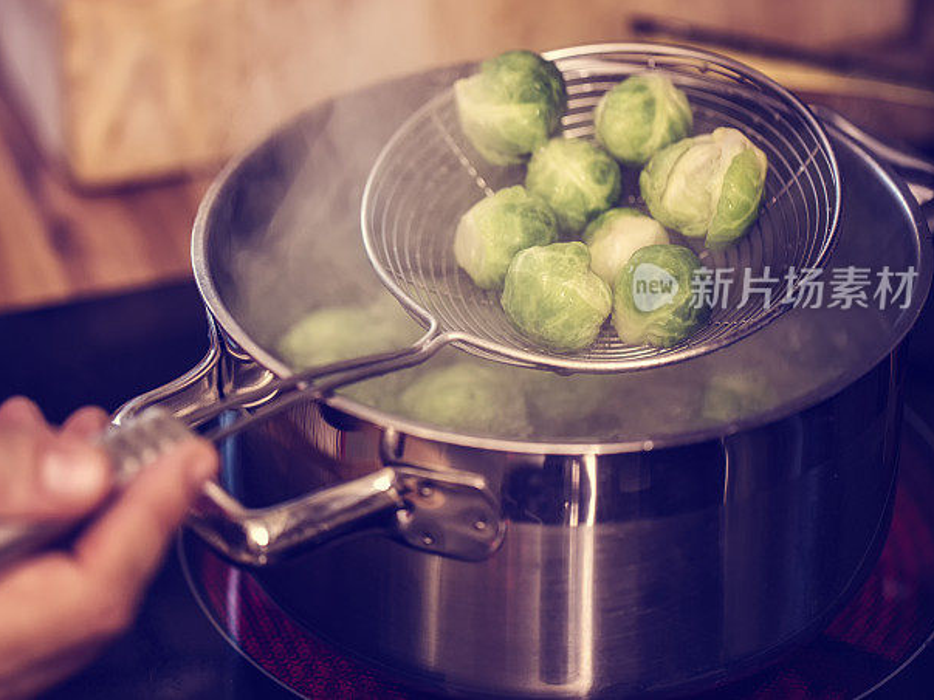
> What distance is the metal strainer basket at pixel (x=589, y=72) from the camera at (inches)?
24 inches
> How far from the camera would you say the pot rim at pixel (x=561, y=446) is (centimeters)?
46 centimeters
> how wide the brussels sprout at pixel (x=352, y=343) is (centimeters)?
3 centimeters
